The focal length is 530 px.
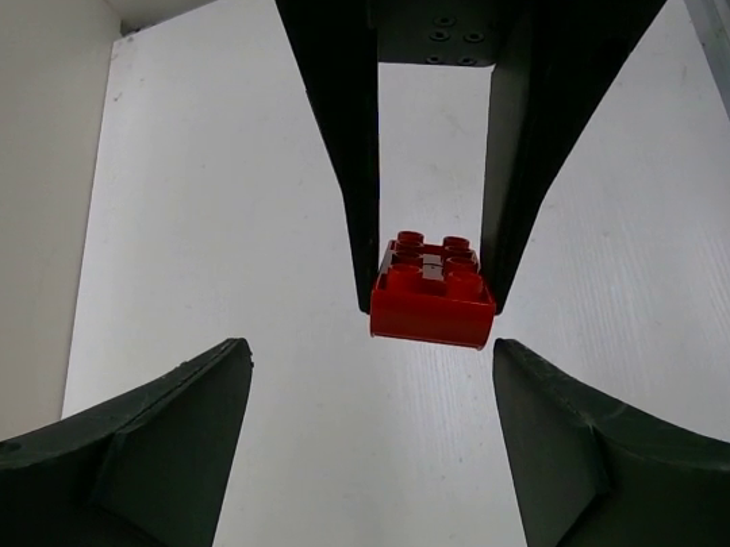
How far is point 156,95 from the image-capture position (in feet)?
2.342

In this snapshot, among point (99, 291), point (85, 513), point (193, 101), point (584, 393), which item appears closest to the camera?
point (85, 513)

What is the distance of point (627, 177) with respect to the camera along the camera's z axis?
448 millimetres

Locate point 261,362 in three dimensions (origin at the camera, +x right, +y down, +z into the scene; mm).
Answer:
(-100, 87, 517)

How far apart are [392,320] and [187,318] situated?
46.9 cm

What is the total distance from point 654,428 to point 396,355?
392mm

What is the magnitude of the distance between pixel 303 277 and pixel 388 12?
40.3cm

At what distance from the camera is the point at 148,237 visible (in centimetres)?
63.1

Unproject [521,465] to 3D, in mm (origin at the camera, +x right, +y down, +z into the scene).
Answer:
(35, 43, 116)

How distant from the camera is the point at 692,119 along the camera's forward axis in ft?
1.461

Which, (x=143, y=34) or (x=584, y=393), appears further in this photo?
(x=143, y=34)

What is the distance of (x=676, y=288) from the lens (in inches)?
15.86

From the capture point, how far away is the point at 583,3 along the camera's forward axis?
0.101 metres

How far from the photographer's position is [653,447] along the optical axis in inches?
2.73

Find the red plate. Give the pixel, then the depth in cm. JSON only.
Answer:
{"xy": [431, 295], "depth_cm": 14.0}

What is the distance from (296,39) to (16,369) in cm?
57.7

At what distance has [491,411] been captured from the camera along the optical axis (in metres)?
0.422

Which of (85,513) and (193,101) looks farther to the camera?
(193,101)
